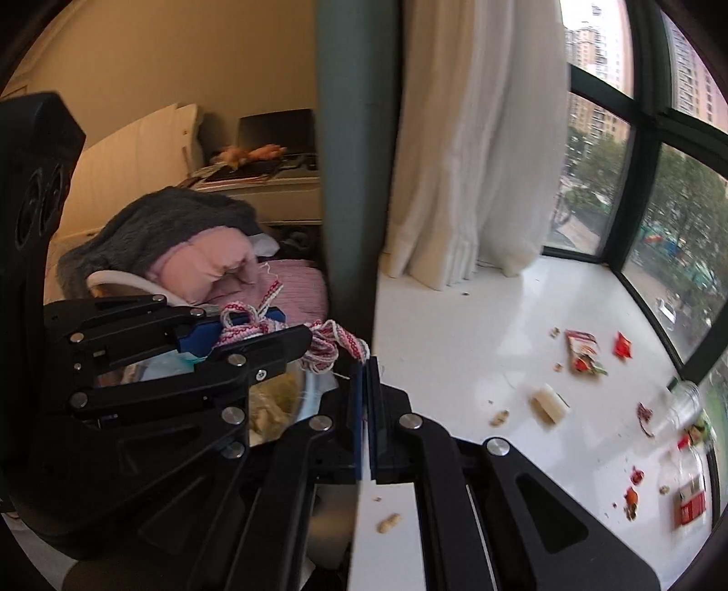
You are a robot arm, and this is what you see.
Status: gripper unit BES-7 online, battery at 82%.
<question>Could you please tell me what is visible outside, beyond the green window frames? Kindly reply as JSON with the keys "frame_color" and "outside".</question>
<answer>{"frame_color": "black, not green", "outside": "trees and tall buildings"}</answer>
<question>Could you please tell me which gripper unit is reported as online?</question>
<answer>Unit BES-7</answer>
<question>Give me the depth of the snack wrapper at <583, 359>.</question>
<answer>I'd estimate 38.5cm.</answer>
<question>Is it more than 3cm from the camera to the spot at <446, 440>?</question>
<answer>yes</answer>
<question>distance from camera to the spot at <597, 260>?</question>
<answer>Roughly 66.9cm.</answer>
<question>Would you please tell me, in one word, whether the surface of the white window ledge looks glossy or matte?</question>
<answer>Glossy</answer>
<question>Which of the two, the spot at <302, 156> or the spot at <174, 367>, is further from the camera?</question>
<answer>Farther: the spot at <302, 156></answer>
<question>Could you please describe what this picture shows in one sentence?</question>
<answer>A black gripper holds a piece of twisted cord above a bin beside a white window ledge scattered with wrappers, crumbs and bottles, with a bed and curtains in the background.</answer>
